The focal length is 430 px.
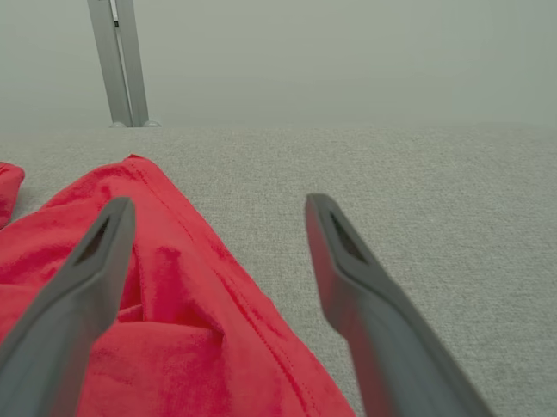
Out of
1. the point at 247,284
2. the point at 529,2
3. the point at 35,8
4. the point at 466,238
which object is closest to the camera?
the point at 247,284

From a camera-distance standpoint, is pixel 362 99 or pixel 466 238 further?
pixel 362 99

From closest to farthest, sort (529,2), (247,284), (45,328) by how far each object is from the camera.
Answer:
1. (45,328)
2. (247,284)
3. (529,2)

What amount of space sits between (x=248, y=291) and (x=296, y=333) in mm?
33

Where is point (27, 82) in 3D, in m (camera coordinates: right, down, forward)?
(-0.463, -0.233, 0.703)

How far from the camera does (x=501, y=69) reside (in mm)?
786

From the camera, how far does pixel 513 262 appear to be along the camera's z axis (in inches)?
11.51

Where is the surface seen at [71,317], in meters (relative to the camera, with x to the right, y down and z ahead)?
(-0.035, 0.019, 0.069)

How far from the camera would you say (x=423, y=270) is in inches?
11.01

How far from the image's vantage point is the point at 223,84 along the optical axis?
0.747 metres

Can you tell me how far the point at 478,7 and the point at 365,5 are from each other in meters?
0.182

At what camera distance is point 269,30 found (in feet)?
2.306

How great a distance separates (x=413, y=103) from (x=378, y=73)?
0.092m

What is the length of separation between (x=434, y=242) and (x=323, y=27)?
52.2 cm

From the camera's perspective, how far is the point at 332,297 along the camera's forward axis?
91mm

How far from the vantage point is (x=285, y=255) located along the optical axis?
0.923ft

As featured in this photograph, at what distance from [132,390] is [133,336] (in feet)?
0.070

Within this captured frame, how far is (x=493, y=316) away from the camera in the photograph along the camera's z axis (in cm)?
25.5

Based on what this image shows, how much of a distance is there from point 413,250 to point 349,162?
119 mm

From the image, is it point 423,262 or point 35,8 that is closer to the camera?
point 423,262

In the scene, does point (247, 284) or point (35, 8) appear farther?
point (35, 8)

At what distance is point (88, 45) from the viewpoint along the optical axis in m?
0.682

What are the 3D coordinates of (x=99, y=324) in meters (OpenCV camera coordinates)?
(-0.035, 0.023, 0.080)
